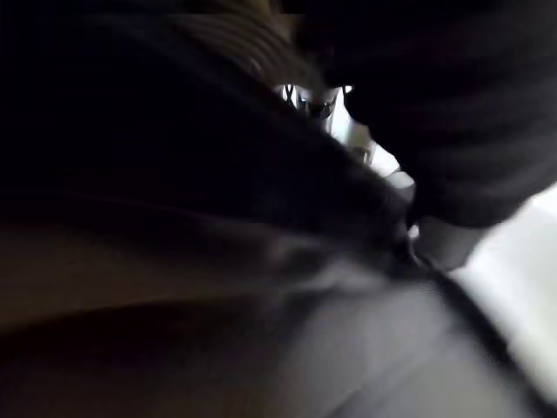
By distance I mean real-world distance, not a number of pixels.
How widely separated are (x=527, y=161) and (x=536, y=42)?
5.0cm

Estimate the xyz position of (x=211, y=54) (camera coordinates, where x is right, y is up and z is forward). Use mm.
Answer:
(-32, 74, 119)

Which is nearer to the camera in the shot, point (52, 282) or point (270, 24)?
point (52, 282)

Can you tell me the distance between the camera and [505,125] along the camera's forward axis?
0.314ft

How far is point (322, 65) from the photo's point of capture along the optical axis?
0.109 metres

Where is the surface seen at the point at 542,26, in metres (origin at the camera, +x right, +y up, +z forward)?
(0.068, 0.052, 0.070)

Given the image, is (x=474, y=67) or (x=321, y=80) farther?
(x=321, y=80)

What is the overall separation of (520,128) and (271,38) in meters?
0.103

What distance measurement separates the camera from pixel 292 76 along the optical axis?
134 millimetres

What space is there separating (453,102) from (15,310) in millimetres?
148

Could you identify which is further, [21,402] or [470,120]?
[470,120]

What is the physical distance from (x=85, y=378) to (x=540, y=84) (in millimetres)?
158

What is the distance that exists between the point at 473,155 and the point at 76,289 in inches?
5.82

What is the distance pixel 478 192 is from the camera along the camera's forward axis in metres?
0.125

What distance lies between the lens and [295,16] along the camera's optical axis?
10.3 cm

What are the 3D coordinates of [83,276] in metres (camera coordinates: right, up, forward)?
(-0.062, -0.016, 0.085)

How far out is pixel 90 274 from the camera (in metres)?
0.086

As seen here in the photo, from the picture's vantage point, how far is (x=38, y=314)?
76mm

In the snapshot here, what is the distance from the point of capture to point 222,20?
0.377ft

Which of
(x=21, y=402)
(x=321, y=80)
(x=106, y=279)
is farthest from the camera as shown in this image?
(x=321, y=80)

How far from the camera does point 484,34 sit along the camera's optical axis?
0.250ft

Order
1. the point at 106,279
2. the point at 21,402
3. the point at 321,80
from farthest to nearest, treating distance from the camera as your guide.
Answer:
1. the point at 321,80
2. the point at 106,279
3. the point at 21,402

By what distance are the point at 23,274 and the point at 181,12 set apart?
11.0 cm
